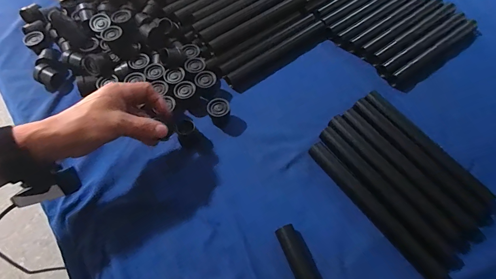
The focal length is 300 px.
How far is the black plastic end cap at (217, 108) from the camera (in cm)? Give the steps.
Edges: (206, 108), (230, 108)
Real size ≈ 3.9 cm
Apparent size = 230 − 206 = 24 px
Distance from the camera = focal length × real size / apparent size = 300 × 3.9 / 24 = 48.8 cm
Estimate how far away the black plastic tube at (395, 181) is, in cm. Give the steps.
Edges: (332, 118), (465, 250)
Real size ≈ 26.1 cm
Apparent size = √((465 − 332)² + (250 − 118)²) = 187 px
Distance from the camera = focal length × real size / apparent size = 300 × 26.1 / 187 = 41.9 cm
